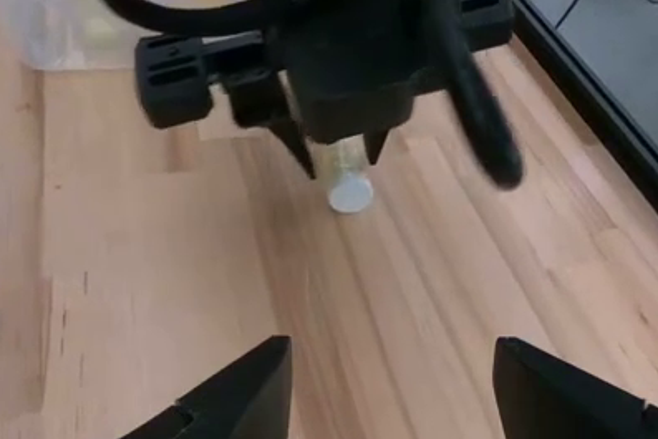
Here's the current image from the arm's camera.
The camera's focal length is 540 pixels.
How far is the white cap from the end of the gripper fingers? 9.5 inches
